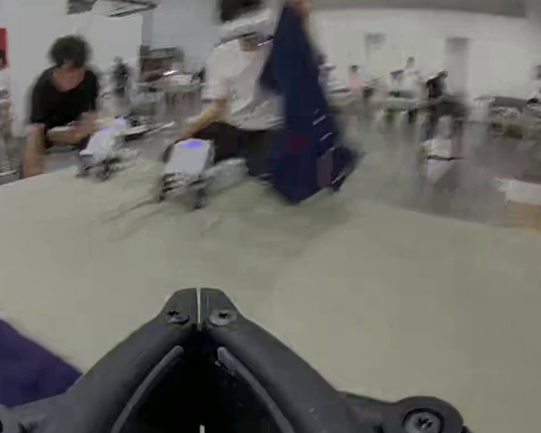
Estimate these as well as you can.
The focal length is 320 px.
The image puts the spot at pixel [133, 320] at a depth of 1.6 ft.
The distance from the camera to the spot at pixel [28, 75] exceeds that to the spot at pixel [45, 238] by 8.4 ft.
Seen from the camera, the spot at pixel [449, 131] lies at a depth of 8.9 ft.
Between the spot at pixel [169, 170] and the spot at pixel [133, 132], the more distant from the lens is the spot at pixel [133, 132].
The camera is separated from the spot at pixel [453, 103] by 8.4 ft.
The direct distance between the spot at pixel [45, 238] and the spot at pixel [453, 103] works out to 10.3 ft.
